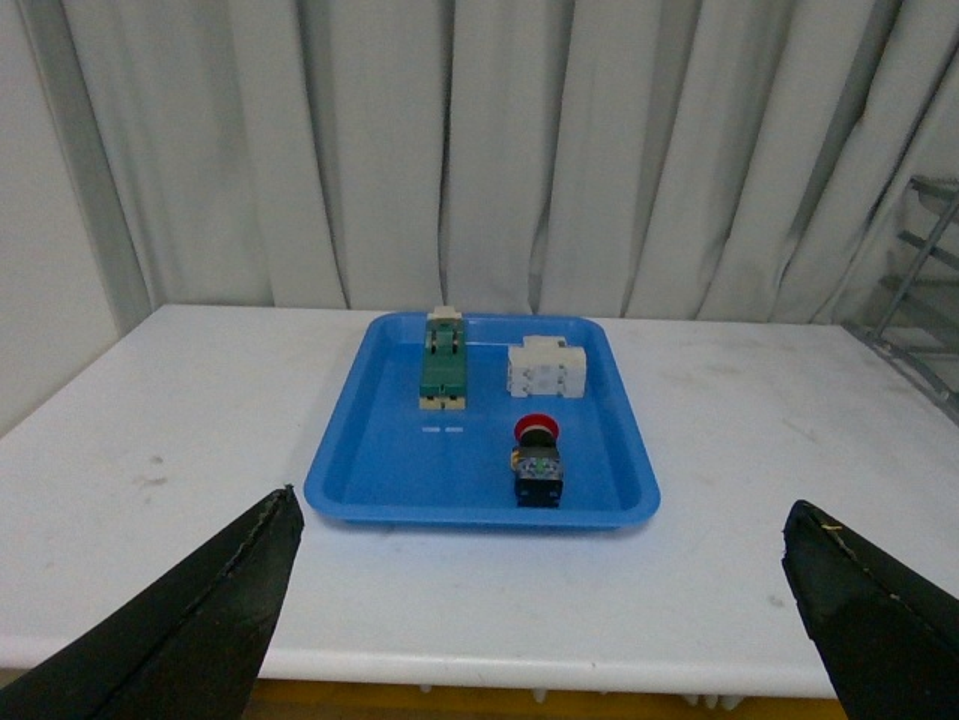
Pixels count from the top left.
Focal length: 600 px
- Does moving the rack located at [914, 345] to the image centre require decreasing its x-coordinate?
- Yes.
- Say the rack located at [914, 345] is blown leftward. Does it drift toward the edge or the middle of the image?
- The middle.
